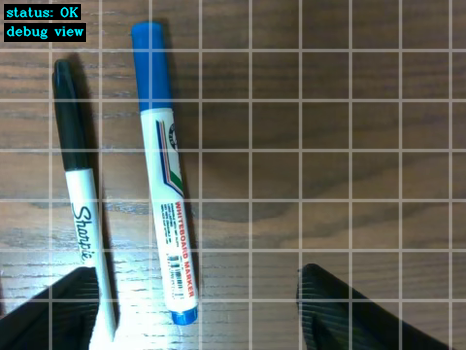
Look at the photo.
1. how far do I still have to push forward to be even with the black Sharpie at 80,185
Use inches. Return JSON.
{"answer_in": 2.2}
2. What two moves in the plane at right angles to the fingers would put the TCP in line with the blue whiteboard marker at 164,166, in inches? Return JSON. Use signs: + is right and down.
{"right_in": -0.5, "down_in": -0.6}
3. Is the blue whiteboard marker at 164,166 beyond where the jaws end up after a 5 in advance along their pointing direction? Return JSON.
{"answer": false}
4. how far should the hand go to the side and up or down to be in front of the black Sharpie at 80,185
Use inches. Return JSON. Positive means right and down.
{"right_in": -2.1, "down_in": -0.3}
